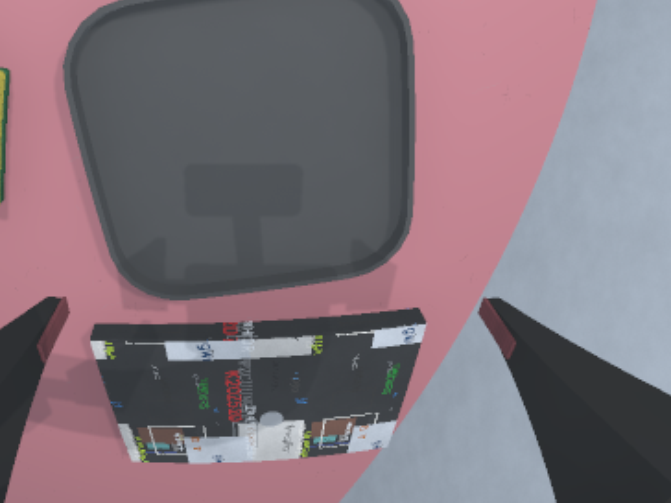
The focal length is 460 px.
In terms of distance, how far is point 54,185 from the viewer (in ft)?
0.751

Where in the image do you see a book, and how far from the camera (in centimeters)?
[255, 374], 31.9 centimeters

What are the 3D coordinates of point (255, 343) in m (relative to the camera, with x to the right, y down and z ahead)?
(-0.052, 0.063, 0.302)

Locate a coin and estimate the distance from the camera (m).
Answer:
(271, 419), 0.349 m

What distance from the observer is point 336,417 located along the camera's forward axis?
0.366 m

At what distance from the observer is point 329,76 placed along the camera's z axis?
230mm

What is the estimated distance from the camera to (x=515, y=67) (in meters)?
0.254

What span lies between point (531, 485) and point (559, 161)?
491 mm

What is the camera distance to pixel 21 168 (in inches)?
8.59

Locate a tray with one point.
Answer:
(247, 131)

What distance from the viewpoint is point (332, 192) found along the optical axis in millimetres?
268

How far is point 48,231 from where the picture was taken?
244 mm

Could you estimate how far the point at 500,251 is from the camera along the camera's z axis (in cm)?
32.9

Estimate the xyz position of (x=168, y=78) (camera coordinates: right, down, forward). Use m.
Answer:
(-0.084, -0.088, 0.210)
